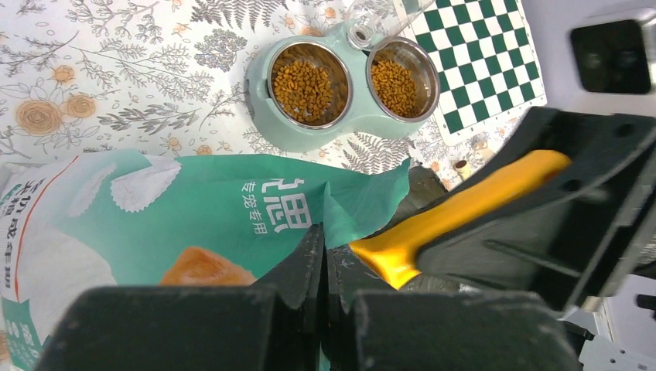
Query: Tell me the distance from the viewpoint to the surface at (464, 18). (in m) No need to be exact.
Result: 0.63 metres
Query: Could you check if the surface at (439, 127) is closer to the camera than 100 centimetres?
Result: Yep
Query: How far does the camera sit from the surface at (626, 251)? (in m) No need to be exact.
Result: 0.16 metres
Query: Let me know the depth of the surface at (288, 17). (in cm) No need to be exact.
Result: 49 centimetres
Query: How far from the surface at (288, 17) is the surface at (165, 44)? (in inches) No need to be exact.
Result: 7 inches
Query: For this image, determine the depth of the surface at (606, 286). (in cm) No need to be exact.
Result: 16 centimetres
